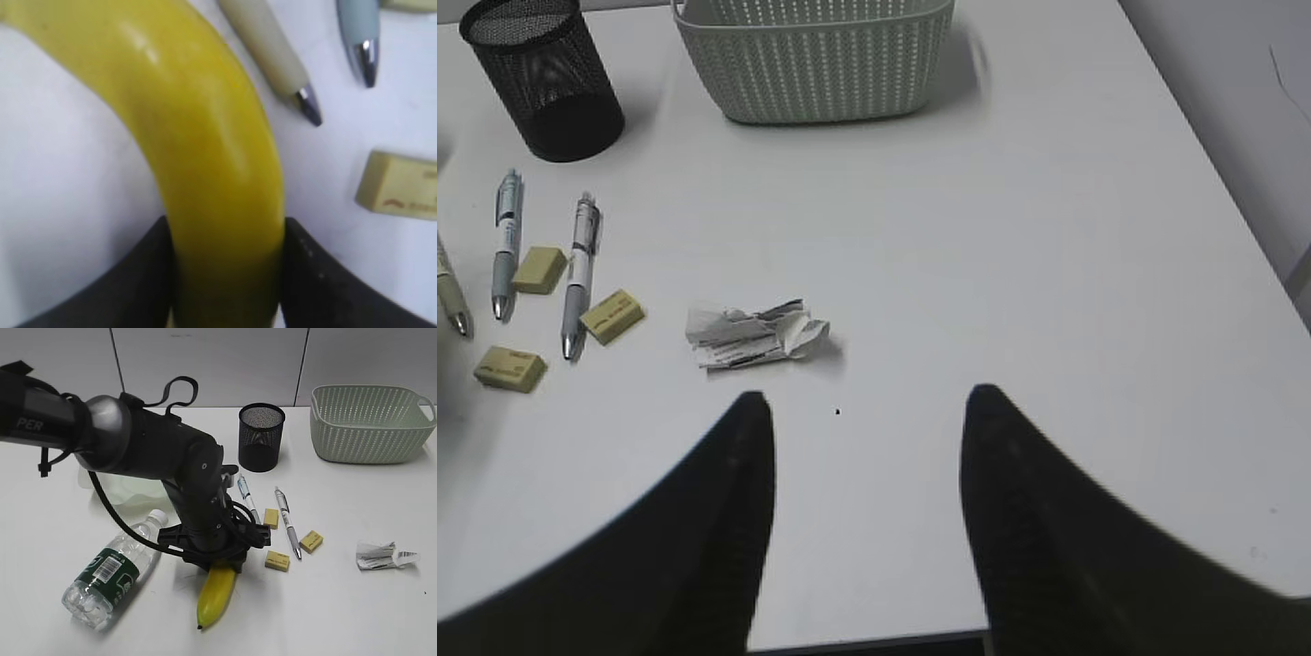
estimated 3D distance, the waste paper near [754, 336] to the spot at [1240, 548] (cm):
27.0
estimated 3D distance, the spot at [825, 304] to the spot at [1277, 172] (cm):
31.5
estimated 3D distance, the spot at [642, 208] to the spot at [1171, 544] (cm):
46.2
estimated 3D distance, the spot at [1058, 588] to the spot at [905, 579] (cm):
26.7
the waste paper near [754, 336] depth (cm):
38.7
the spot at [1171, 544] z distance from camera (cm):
7.4
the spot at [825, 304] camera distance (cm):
41.9
